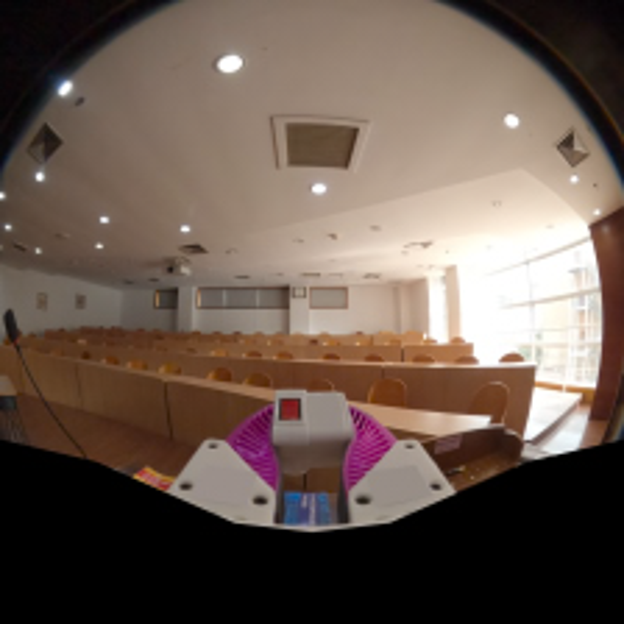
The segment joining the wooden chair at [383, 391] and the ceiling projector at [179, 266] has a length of 3.602m.
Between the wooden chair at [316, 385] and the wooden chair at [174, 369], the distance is 2.211m.
